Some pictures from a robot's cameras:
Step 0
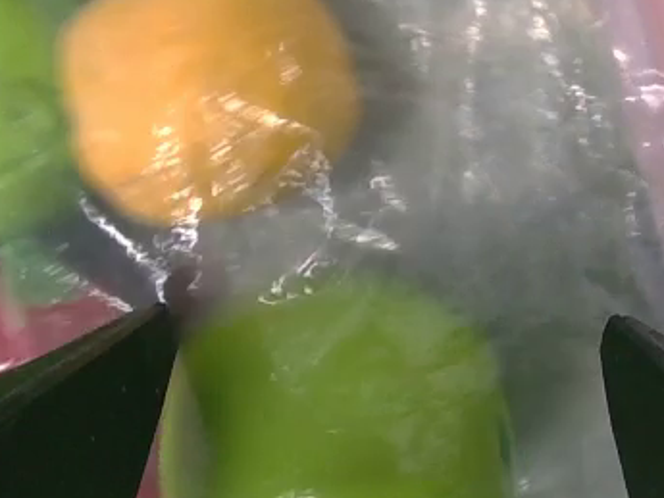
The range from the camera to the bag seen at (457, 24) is seven inches.
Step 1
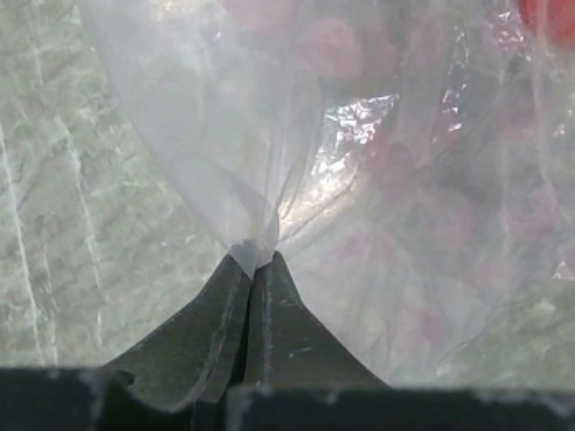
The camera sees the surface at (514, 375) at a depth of thirteen inches.
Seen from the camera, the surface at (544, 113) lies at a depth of eleven inches.
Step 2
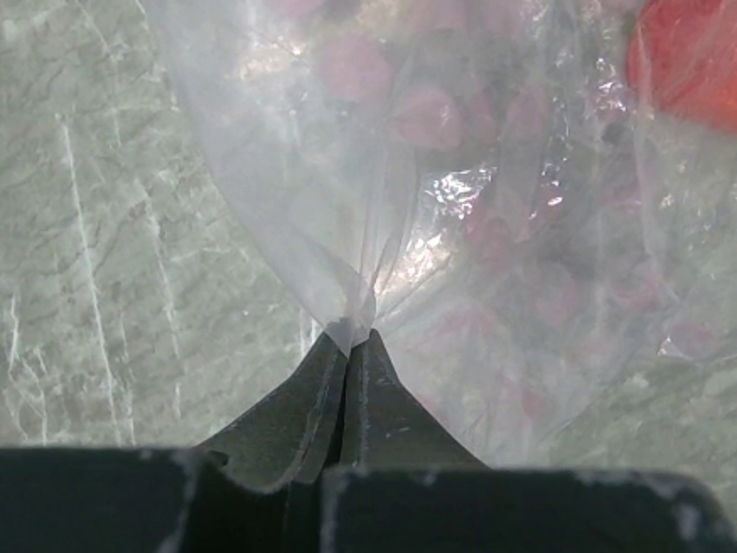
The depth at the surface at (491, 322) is twelve inches.
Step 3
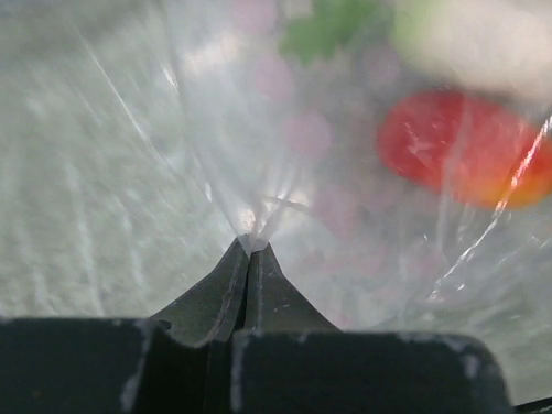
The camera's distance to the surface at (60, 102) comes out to eleven inches.
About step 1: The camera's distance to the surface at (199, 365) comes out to three inches.
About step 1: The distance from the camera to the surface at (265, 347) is four inches.
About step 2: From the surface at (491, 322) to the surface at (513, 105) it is four inches.
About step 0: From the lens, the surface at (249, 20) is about six inches away.
